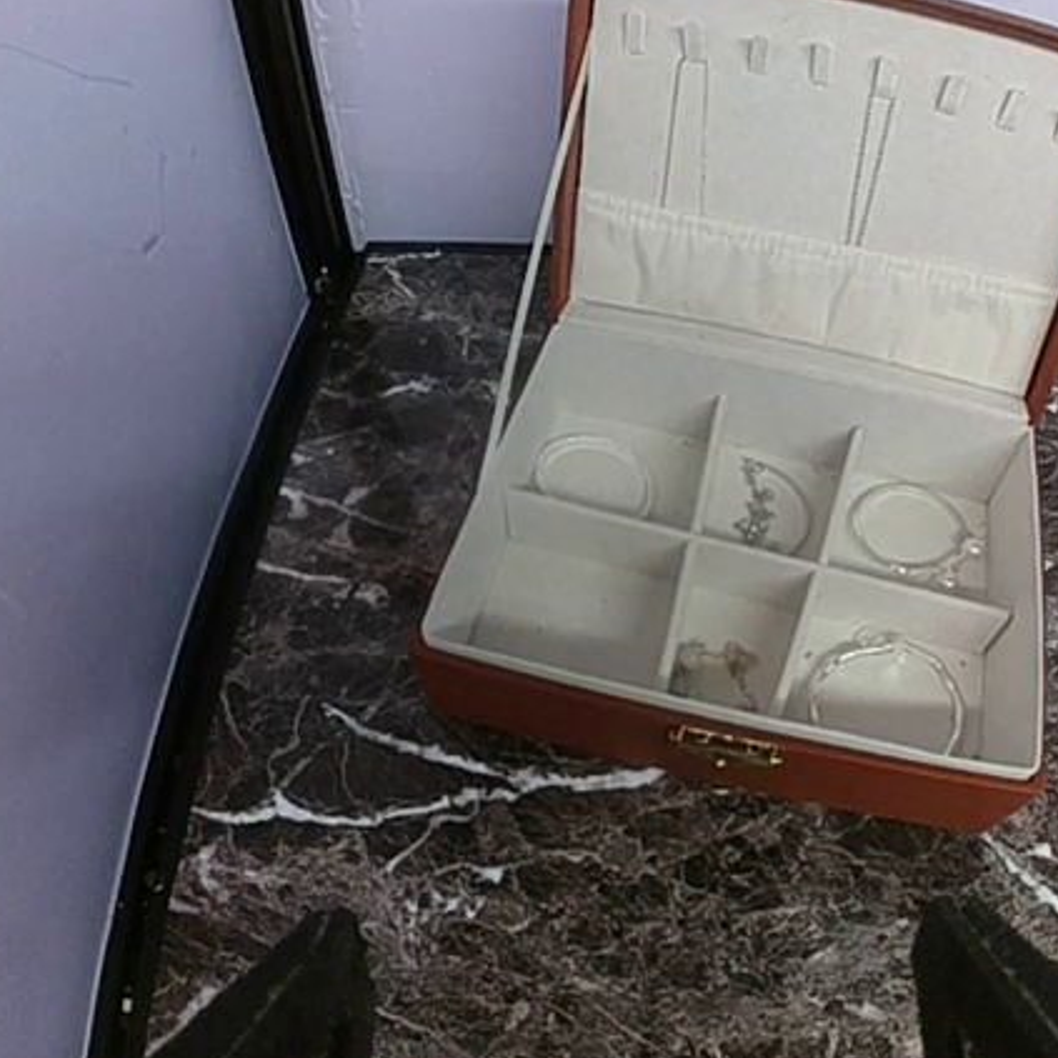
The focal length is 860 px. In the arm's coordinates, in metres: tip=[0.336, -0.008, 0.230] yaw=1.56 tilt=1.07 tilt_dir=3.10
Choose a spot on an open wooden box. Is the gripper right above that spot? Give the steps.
Open wooden box: at (724, 746)
Where the gripper would land: (610, 1026)
Gap right in the picture: about 0.038 m
Gap up in the picture: about 0.092 m
Picture right, in the arm's axes = (cos(yaw), sin(yaw)) = (cos(1.56), sin(1.56)) = (0.011, 1.000)
Picture up, in the arm's axes = (-sin(yaw), cos(yaw)) = (-1.000, 0.011)
Move = gap right * picture right + gap up * picture up = 0.038 * (0.011, 1.000) + 0.092 * (-1.000, 0.011) = (-0.092, 0.039) m
Target = tip + move = (0.336, -0.008) + (-0.092, 0.039) = (0.244, 0.031) m
Distance to move = sqrt((-0.092)^2 + 0.039^2) = 0.100 m
Lined up (within 0.02 m)? 0.100 >= 0.02, so no
